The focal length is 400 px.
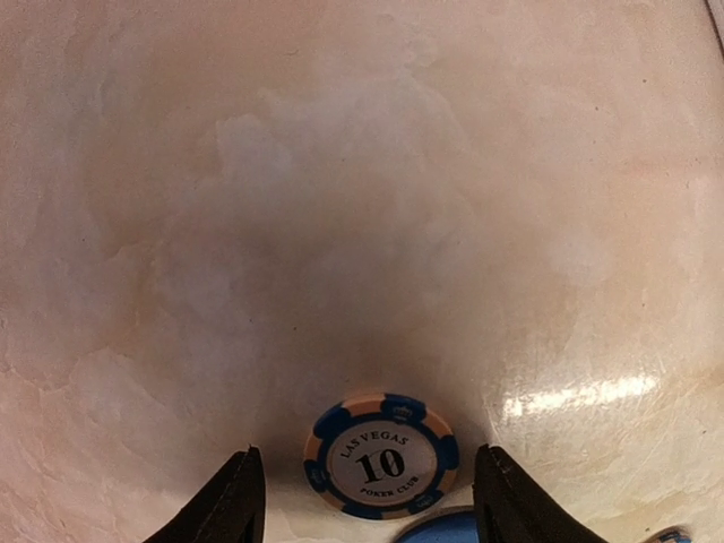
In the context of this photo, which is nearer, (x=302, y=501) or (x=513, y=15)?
(x=513, y=15)

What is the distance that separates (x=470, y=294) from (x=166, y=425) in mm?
90

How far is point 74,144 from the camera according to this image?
8.8cm

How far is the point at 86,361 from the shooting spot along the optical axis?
0.320 ft

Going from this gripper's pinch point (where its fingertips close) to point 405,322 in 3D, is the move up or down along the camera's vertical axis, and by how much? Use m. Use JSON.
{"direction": "up", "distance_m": 0.039}

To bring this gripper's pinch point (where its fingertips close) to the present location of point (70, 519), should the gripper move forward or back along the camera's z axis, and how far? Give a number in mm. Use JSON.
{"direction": "forward", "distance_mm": 17}

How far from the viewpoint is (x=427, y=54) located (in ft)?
0.263

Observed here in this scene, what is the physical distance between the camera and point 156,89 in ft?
0.277

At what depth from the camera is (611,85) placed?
0.078 meters

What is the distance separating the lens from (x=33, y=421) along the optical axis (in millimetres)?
104

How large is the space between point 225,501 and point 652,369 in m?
0.112

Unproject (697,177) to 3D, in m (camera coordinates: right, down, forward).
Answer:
(0.091, -0.026, 0.080)

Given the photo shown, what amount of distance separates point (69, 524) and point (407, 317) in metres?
0.166

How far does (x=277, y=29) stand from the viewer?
0.081 meters

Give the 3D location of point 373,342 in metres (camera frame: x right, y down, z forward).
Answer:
(0.003, 0.016, 0.091)

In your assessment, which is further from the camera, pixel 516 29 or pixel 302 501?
pixel 302 501

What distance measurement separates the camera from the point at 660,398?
9.0 centimetres

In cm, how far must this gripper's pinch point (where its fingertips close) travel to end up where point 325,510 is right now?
2.2

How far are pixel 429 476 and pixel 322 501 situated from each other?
0.031m

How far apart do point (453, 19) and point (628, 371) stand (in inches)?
3.92

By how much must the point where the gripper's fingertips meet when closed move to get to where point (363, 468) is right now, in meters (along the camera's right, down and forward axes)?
(-0.001, 0.000, 0.000)

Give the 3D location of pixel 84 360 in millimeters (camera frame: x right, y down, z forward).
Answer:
(-83, 26, 98)

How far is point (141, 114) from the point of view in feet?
0.281

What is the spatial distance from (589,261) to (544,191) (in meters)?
0.021
